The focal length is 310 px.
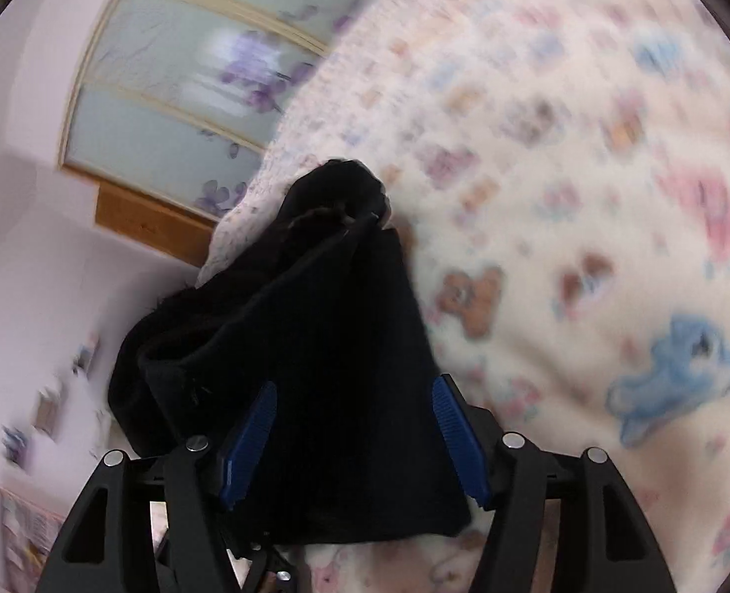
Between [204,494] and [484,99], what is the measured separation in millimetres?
260

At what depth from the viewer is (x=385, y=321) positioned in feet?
0.536

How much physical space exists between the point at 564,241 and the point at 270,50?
2270 mm

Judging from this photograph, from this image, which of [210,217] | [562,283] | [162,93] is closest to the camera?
[562,283]

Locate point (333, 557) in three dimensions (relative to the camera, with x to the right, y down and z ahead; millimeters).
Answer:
(-18, 165, 140)

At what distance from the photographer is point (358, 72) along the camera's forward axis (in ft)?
1.689

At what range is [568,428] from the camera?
85 mm

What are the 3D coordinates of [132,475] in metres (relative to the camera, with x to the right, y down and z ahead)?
(-0.064, 0.049, 0.055)

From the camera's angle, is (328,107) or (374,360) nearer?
(374,360)

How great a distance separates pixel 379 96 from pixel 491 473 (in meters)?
0.424

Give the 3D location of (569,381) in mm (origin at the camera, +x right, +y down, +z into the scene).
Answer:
(75, 30, 91)

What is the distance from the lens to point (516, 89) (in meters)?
0.155

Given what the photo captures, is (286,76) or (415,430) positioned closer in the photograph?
(415,430)

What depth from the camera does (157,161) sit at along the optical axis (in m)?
1.878

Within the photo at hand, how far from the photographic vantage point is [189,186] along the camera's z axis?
6.979 feet

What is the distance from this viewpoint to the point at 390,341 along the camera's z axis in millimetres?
158

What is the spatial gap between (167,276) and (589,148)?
380.5 centimetres

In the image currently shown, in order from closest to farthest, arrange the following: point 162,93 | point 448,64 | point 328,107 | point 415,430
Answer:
point 415,430 → point 448,64 → point 328,107 → point 162,93

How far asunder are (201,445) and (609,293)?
0.139m

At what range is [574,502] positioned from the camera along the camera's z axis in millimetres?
51

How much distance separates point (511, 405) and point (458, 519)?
0.176ft

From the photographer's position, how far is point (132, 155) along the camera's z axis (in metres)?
1.760

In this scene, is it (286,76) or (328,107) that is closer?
(328,107)
